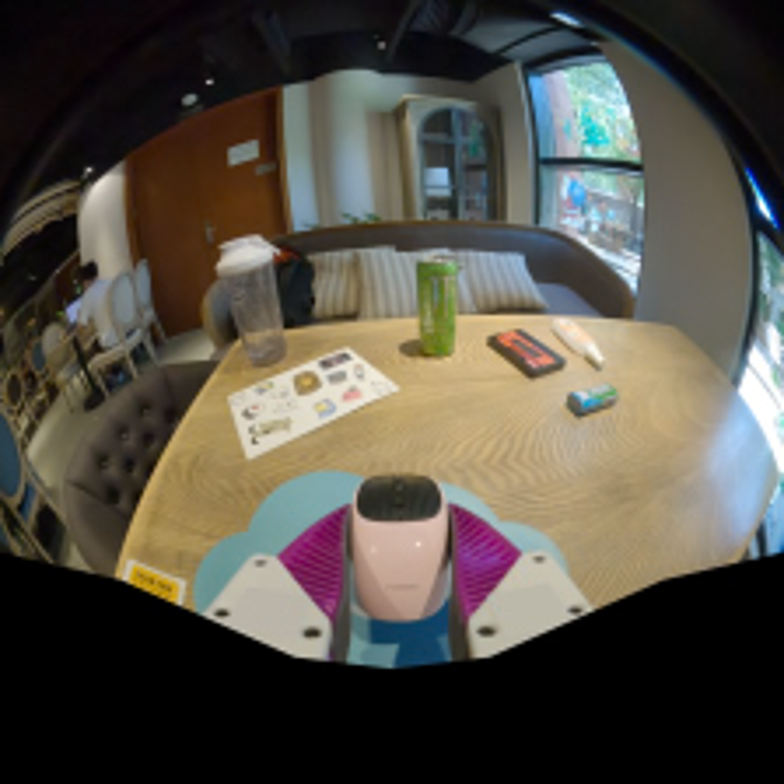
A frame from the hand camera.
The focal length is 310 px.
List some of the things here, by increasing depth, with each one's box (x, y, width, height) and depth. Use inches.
light blue mat: [192, 472, 375, 196], 10.9 in
blue and green battery: [567, 385, 49, 31], 13.4 in
clear plastic shaker bottle: [217, 238, 70, 130], 15.2 in
sticker sheet: [228, 346, 171, 112], 15.4 in
green bottle: [416, 256, 42, 101], 15.7 in
black and red box: [486, 329, 81, 49], 17.9 in
white tube: [553, 318, 53, 50], 19.0 in
striped pillow: [455, 248, 91, 67], 45.7 in
striped pillow: [357, 248, 119, 70], 46.3 in
striped pillow: [308, 248, 52, 70], 49.2 in
black backpack: [276, 248, 39, 81], 49.2 in

